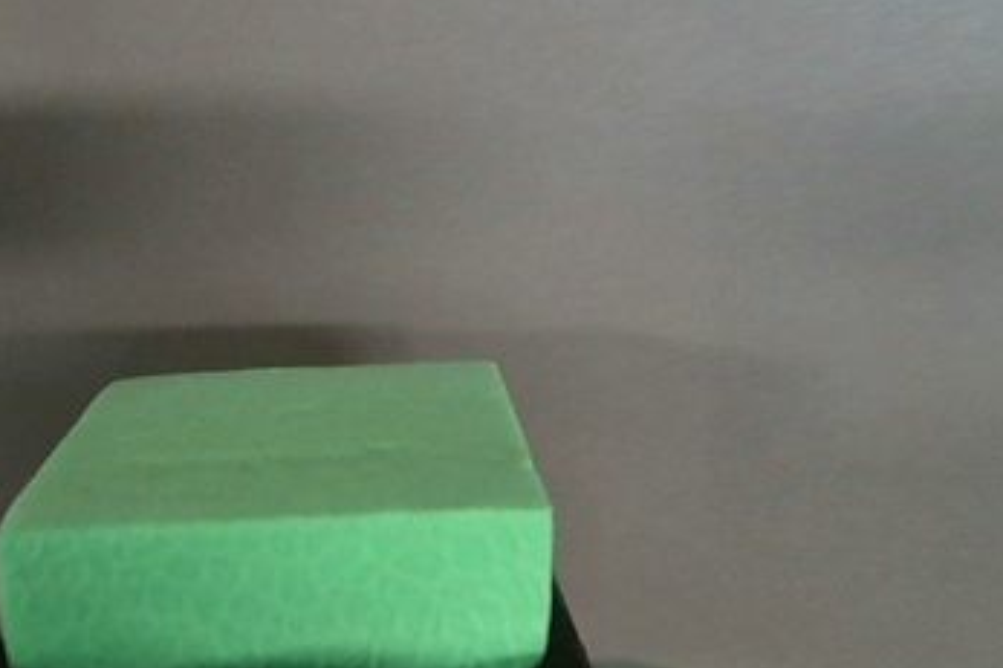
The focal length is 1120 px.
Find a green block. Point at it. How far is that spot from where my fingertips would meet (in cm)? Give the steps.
Where the fingertips would meet: pixel (300, 594), depth: about 16.4 cm
Green block: pixel (273, 579), depth: about 11.9 cm
Ahead = object depth - fingertip depth = 11.9 - 16.4 = -4.5 cm
Right of the fingertips: about 0.0 cm
Down from the fingertips: about -1.8 cm
Distance = sqrt(ahead^2 + right^2 + down^2) = sqrt((-4.5)^2 + 0.0^2 + (-1.8)^2) = 4.8 cm
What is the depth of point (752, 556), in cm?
22.5
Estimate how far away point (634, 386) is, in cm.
22.2
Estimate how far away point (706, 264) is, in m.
0.218
